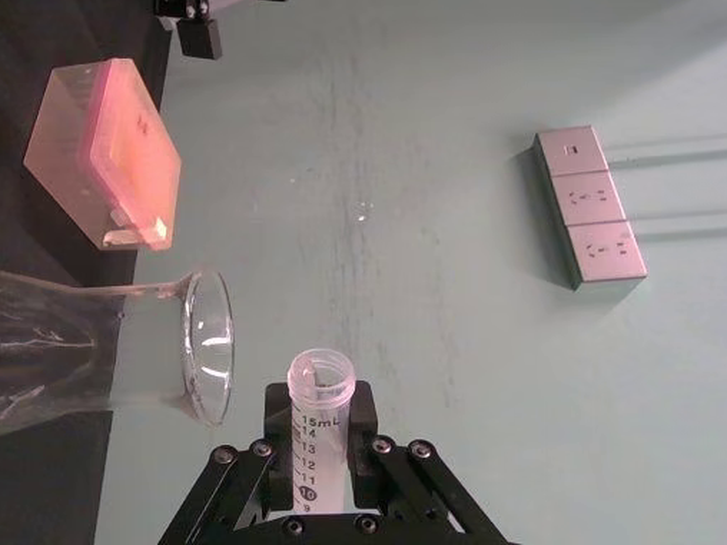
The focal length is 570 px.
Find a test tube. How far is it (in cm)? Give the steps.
Pixel: (321, 374)
Endpoints: (292, 431), (347, 431)
Size in the image = 347 - 292 = 55 px
Real size: about 1.4 cm
Depth = focal length * real size / size in the image = 570 * 1.4 / 55 = 14.5 cm
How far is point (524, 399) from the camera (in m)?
0.71
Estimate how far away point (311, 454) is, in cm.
14.7
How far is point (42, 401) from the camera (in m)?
0.15
